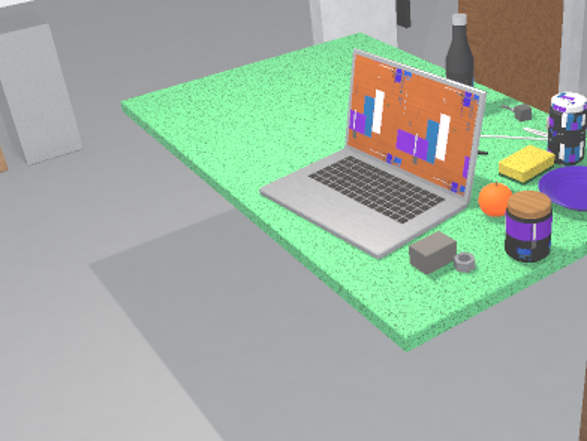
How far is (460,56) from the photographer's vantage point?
5.581 feet

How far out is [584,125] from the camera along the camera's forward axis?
60.05 inches

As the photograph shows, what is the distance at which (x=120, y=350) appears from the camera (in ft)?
7.645

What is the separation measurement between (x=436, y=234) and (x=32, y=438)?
1.239 m

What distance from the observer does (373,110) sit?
1614 mm

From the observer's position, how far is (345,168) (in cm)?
162.7

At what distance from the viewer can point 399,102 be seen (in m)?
1.554

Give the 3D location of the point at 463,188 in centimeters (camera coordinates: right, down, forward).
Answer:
(30.7, -5.9, 146.9)

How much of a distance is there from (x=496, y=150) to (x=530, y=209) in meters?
0.408

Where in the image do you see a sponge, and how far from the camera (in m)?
(526, 165), 1.523 m

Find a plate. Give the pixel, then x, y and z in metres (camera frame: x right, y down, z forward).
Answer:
(575, 188), at (0.525, -0.061, 1.484)

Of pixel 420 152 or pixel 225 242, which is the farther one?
pixel 225 242

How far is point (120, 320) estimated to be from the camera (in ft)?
8.024

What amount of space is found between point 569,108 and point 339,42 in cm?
91.2

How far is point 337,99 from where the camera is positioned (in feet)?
6.389

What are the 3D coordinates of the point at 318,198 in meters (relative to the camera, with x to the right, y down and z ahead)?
(0.047, -0.041, 1.541)

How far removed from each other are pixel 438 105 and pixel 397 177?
17.1 centimetres

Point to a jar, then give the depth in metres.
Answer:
(529, 227), 1.270 metres
